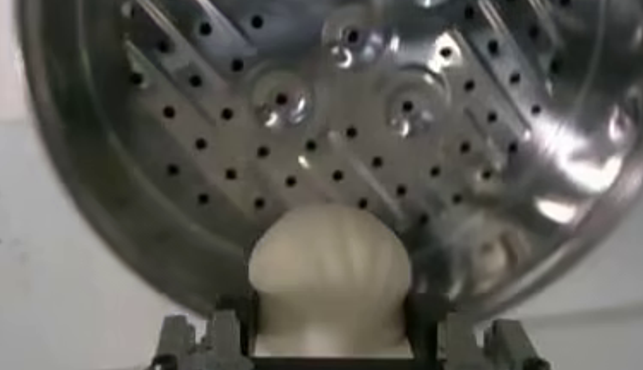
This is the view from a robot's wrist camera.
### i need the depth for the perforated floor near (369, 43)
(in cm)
29.4

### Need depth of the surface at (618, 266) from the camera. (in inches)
22.0

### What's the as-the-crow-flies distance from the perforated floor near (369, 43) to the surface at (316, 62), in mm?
30

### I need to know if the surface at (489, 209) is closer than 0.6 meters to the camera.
yes

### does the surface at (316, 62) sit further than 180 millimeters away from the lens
yes

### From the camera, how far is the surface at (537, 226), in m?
0.300

